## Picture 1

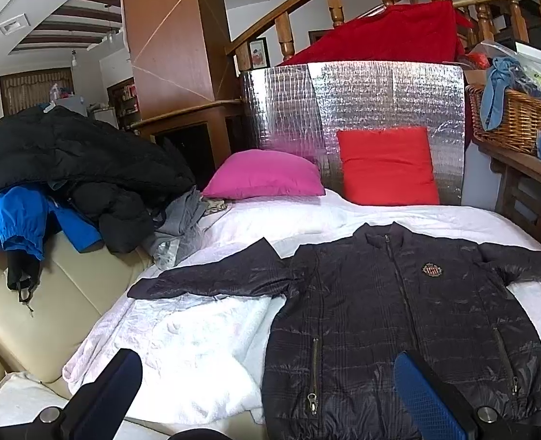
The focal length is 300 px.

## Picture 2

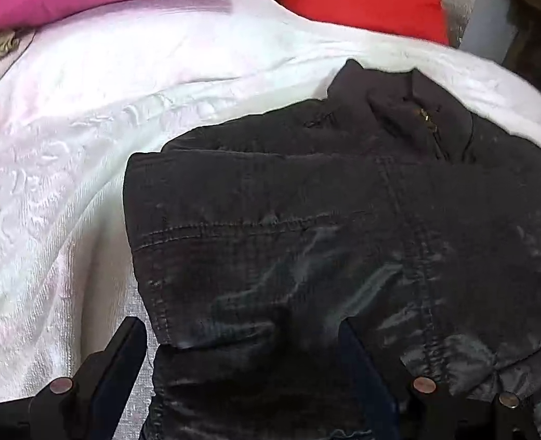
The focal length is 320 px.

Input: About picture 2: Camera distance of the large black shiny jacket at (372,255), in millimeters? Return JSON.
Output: {"result_mm": 143}
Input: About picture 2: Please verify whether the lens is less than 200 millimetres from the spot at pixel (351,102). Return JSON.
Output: {"result": false}
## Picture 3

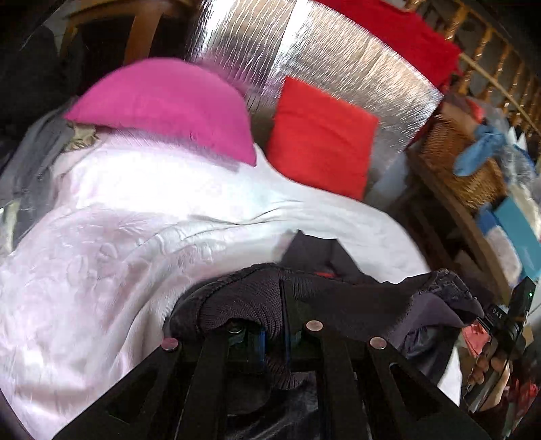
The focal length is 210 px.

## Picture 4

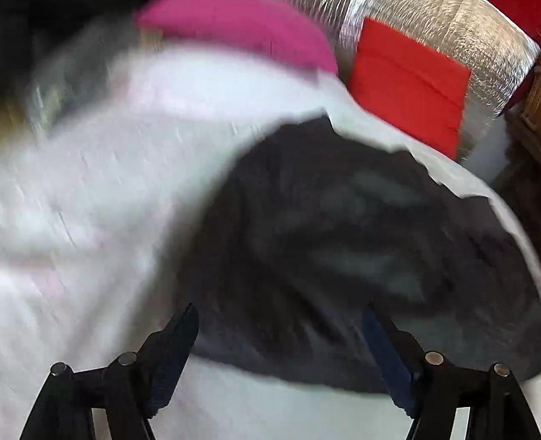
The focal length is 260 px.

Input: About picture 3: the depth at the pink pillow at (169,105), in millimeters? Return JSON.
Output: {"result_mm": 278}
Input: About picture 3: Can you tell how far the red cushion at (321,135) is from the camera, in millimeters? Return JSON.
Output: {"result_mm": 627}
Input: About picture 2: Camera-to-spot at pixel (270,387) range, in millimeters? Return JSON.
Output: {"result_mm": 120}
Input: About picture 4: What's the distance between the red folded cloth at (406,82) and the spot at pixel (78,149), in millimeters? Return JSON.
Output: {"result_mm": 818}
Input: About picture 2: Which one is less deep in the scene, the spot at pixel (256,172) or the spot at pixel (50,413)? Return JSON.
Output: {"result": "spot at pixel (50,413)"}
